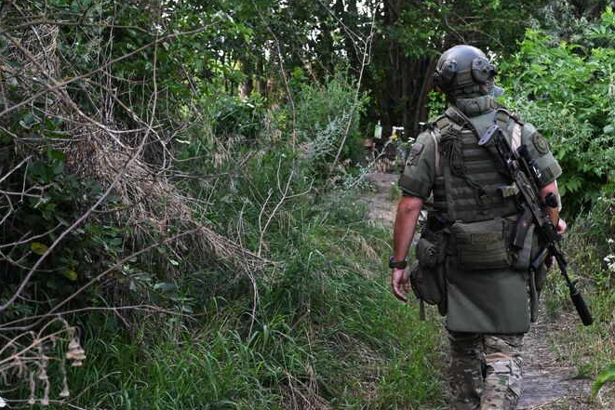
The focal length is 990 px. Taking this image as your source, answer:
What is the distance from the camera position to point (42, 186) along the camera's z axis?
165 inches

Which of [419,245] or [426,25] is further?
[426,25]

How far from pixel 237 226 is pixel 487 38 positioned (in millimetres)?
13274

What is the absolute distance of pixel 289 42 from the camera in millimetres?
11807

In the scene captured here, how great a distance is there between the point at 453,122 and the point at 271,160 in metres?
2.77

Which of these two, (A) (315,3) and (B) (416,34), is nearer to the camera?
(A) (315,3)

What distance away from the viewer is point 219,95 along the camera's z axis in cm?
767

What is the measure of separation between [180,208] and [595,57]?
5131 mm

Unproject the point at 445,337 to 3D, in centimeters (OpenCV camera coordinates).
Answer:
(92, 89, 656)

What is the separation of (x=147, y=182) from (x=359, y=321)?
2149mm

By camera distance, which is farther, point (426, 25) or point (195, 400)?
point (426, 25)

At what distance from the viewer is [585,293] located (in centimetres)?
706

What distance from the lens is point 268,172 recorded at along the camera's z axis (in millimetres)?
6925

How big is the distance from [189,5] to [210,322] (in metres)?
2.45

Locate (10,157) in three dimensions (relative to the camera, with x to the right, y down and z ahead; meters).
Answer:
(-1.23, -0.20, 4.30)

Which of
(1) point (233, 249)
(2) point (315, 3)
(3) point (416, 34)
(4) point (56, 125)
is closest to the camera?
(4) point (56, 125)

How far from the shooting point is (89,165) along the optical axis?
433 cm

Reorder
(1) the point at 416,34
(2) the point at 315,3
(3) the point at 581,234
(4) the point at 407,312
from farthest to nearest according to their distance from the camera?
1. (1) the point at 416,34
2. (2) the point at 315,3
3. (3) the point at 581,234
4. (4) the point at 407,312

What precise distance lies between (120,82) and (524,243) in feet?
8.89

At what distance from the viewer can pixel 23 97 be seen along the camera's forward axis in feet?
13.2

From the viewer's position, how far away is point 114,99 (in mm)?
4669

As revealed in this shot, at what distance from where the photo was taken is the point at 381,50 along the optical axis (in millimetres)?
19450

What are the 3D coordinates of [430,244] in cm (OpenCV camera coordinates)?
(58, 19, 460)
